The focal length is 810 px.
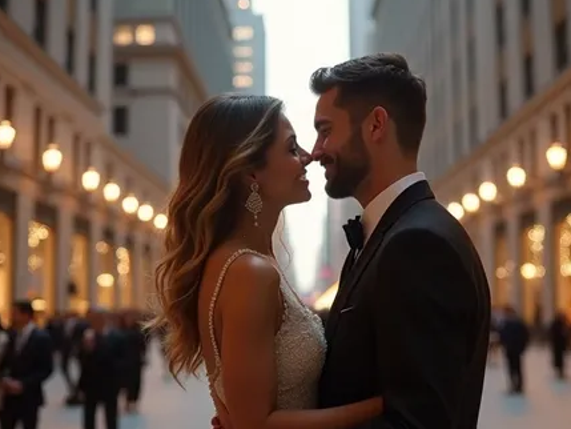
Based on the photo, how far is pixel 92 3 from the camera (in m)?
35.5

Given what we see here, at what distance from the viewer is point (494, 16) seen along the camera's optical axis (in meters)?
38.1

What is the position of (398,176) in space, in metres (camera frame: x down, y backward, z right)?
(-0.10, -2.22, 0.31)

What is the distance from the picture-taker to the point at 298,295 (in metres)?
2.53

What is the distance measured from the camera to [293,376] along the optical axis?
7.15 ft

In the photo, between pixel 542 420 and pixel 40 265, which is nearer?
pixel 542 420

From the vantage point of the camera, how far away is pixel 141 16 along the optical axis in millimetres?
54292

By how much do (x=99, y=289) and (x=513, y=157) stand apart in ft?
63.7

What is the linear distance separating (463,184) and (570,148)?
16.6 m

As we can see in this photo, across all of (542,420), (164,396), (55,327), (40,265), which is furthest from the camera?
(40,265)

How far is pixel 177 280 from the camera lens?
244 cm

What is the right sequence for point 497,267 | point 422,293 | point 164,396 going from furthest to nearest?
1. point 497,267
2. point 164,396
3. point 422,293

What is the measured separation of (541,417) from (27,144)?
725 inches

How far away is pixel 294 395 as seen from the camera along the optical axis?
218 centimetres

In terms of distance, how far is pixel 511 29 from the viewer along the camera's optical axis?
115 ft

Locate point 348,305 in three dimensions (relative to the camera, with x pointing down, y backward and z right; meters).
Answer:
(0.23, -2.09, 0.16)

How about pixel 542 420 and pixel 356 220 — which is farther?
pixel 542 420

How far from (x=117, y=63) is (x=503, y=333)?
137 feet

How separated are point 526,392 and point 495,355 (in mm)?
10608

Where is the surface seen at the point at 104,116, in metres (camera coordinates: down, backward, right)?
(-4.44, -37.03, -8.22)

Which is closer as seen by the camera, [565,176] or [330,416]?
[330,416]

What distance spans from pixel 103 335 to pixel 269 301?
30.6 ft

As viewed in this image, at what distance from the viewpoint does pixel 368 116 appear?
7.14 ft
